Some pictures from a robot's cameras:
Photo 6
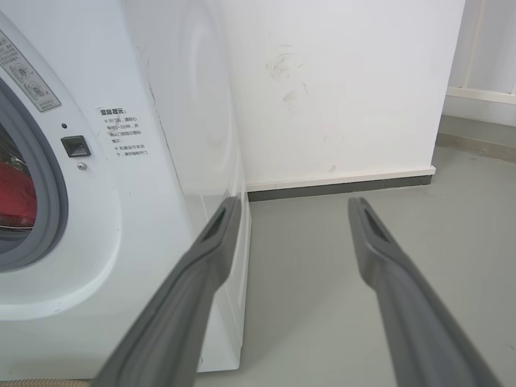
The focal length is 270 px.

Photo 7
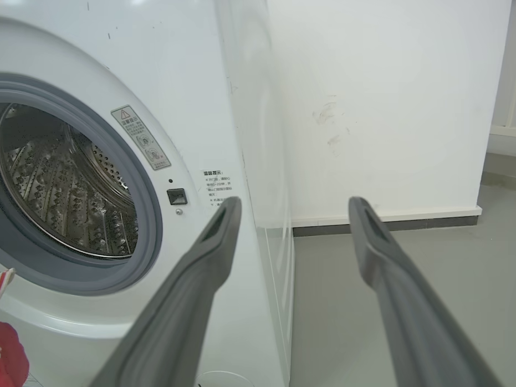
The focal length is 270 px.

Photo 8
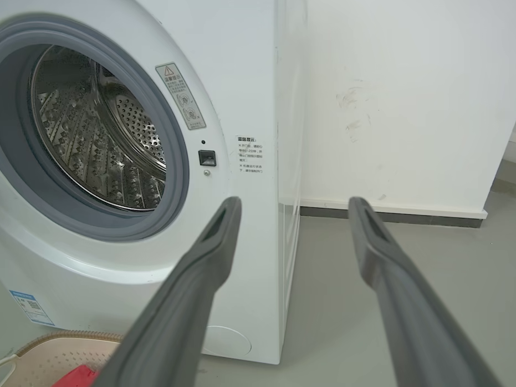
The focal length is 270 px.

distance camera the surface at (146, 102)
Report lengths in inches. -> 14 in
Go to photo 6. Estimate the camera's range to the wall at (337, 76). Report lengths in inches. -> 31 in
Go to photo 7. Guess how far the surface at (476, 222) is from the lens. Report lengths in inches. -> 36 in
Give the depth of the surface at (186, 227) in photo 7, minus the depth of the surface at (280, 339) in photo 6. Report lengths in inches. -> -8 in
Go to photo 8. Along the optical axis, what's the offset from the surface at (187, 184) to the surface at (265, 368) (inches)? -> 7 in
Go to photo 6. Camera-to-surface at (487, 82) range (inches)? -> 45 in
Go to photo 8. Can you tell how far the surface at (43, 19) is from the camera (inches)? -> 14 in
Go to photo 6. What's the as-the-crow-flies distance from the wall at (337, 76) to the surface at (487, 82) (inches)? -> 36 in
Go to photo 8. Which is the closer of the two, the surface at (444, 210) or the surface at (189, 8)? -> the surface at (189, 8)
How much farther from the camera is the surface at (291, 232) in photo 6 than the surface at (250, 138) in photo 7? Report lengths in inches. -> 20 in
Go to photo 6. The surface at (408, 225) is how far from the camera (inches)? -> 32 in
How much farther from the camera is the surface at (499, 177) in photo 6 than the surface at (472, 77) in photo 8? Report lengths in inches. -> 9 in
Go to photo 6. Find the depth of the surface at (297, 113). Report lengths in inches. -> 34 in
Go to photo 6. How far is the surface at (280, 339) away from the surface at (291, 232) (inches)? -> 13 in
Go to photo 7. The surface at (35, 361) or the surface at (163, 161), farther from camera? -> the surface at (35, 361)
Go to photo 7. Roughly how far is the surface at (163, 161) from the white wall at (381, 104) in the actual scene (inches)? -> 28 in
